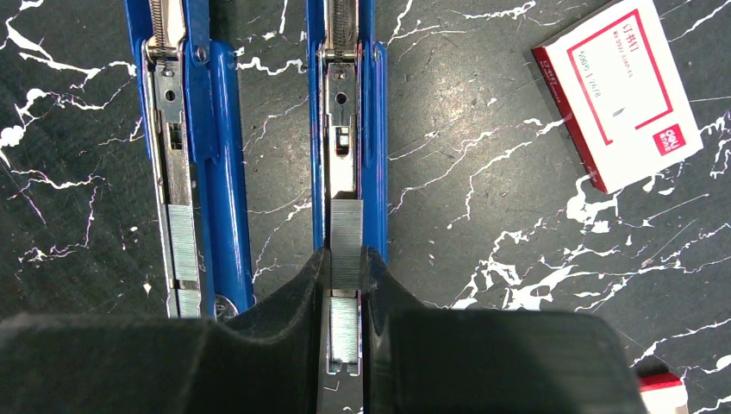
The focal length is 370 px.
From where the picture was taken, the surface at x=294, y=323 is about 2.8 in away.
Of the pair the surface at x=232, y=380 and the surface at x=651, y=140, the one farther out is the surface at x=651, y=140.
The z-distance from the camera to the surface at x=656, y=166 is 5.9 in.
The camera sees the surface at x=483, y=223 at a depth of 7.0 in.
